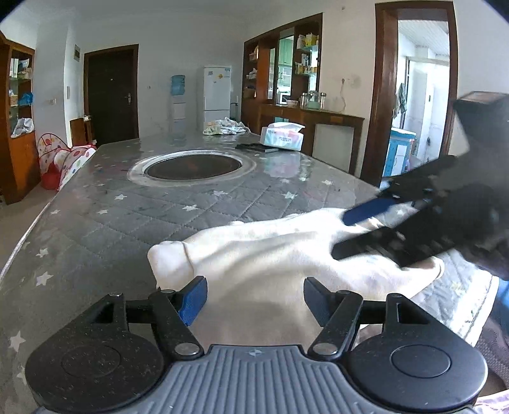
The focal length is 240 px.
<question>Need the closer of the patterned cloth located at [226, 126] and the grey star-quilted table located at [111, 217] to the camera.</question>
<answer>grey star-quilted table</answer>
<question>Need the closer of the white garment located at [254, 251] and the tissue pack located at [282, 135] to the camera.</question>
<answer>white garment</answer>
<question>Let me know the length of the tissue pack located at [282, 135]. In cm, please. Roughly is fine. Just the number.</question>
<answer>13</answer>
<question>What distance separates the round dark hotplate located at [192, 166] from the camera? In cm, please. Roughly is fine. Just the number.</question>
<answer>54</answer>
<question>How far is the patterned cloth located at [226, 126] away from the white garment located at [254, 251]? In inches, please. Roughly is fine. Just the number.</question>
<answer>36</answer>
